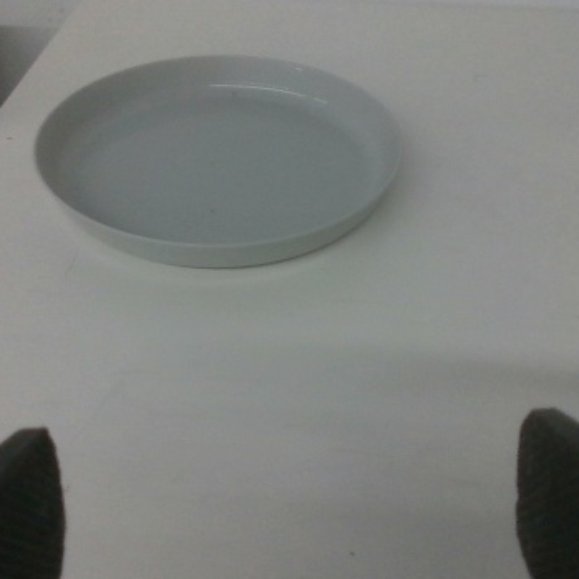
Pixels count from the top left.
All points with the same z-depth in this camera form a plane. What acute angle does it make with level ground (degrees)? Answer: 49 deg.
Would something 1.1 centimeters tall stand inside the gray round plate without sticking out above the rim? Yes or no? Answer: Yes.
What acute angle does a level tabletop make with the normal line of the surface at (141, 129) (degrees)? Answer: 88 deg.
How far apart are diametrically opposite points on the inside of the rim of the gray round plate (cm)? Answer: 17.7 centimeters.
